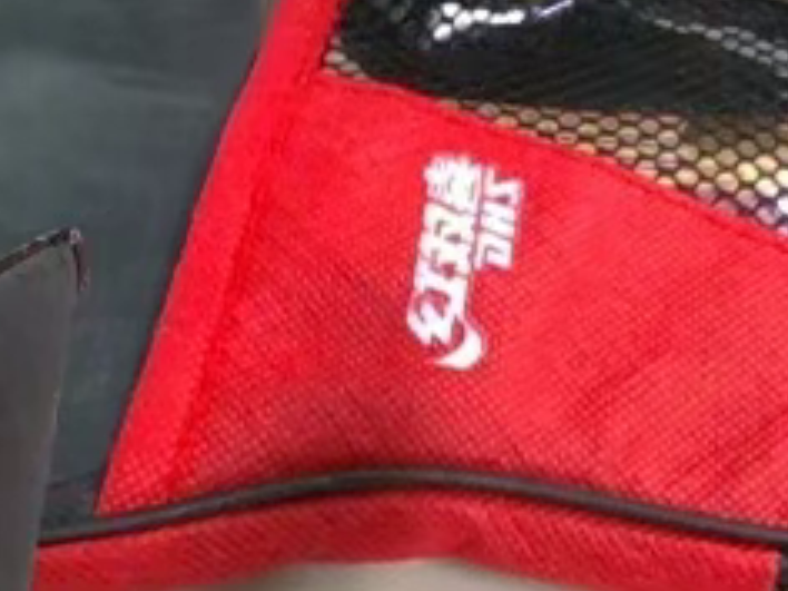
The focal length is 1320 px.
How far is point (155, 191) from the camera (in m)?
0.221
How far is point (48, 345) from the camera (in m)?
0.098
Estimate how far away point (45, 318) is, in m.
0.097
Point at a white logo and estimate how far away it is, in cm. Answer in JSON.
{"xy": [462, 302], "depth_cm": 20.9}
